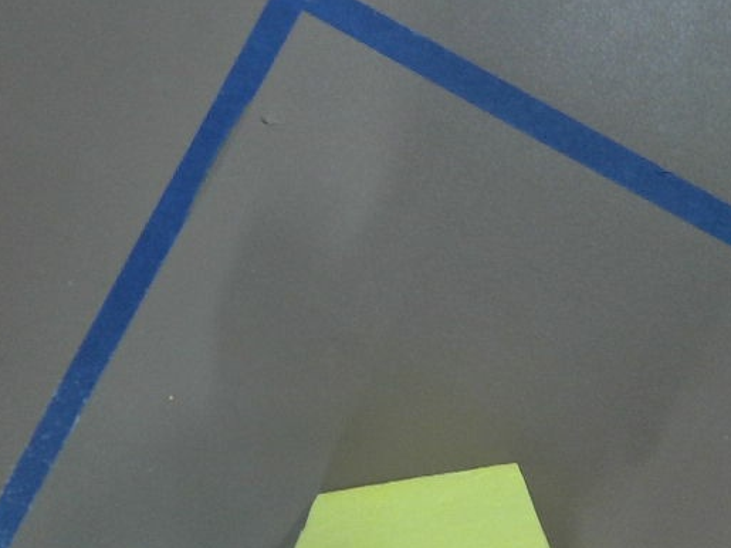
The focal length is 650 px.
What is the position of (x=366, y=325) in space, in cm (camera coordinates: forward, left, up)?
(19.3, 0.0, -1.5)

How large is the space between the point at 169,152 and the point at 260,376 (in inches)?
2.81

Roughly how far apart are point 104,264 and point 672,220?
0.166 metres

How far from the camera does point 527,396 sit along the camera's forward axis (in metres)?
0.190

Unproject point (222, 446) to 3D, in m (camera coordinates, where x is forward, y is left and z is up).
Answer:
(0.200, 0.043, -0.052)

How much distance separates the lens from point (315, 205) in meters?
0.192

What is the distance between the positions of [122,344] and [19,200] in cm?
5.3

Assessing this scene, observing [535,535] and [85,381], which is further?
[85,381]

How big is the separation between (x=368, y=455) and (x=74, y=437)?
0.295 ft

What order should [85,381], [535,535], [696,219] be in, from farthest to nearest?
[85,381], [696,219], [535,535]

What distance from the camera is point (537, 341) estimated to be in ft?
0.619

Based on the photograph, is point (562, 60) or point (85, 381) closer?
point (562, 60)

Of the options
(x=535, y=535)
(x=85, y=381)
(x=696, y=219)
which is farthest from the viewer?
(x=85, y=381)

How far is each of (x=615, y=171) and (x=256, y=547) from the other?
0.507 feet

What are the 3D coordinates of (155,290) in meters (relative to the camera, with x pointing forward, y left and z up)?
(0.199, 0.062, -0.005)

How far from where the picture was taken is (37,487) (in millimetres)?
207

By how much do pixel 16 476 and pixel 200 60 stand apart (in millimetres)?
138

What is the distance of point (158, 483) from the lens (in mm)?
203

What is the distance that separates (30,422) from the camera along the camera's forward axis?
0.205m

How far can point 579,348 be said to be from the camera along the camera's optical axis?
18.8 centimetres

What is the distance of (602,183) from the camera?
18.4 centimetres

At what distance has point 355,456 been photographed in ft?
0.644
